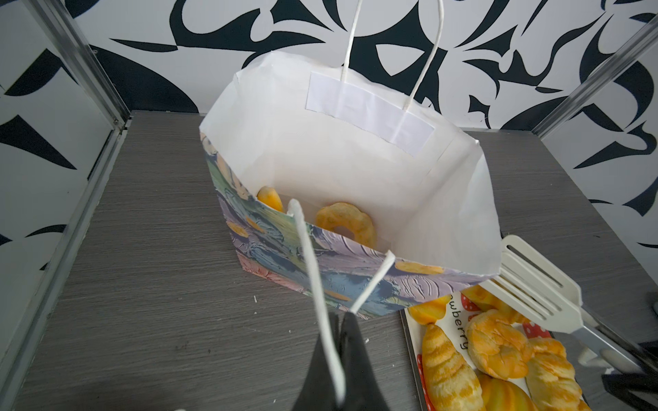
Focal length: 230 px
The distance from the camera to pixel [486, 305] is 15 inches.
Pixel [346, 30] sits 18 inches from the camera.
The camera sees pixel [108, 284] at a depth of 13 inches.
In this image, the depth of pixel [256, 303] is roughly 13 inches.
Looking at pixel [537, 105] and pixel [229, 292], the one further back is pixel [537, 105].
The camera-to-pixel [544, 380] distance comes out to 13 inches.
